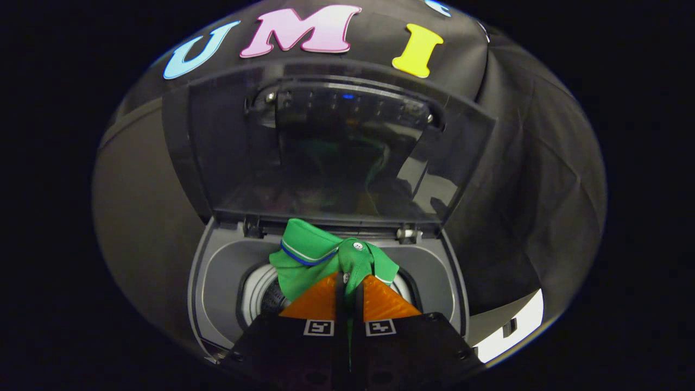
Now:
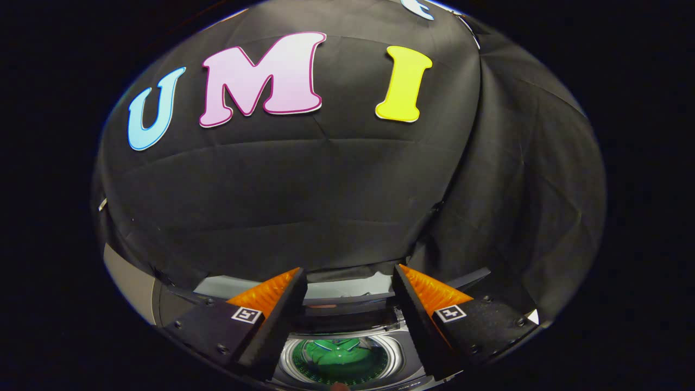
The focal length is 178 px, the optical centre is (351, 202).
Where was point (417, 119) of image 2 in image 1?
[427, 76]
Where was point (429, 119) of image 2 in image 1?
[438, 79]
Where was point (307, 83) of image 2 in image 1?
[341, 35]
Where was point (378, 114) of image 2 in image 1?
[394, 64]
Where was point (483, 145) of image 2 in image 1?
[484, 109]
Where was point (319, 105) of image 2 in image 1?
[347, 49]
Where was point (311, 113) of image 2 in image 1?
[339, 54]
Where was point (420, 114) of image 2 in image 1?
[430, 73]
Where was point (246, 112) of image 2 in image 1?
[285, 47]
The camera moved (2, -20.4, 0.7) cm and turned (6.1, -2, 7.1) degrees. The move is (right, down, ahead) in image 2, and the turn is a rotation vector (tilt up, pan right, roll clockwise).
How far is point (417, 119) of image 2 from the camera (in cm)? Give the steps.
Same point in image 1: (427, 76)
Lens distortion: too large to triangulate
Estimated depth ~ 46.7 cm
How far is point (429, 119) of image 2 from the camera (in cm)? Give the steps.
Same point in image 1: (438, 79)
Lens distortion: too large to triangulate
Estimated depth ~ 47.0 cm
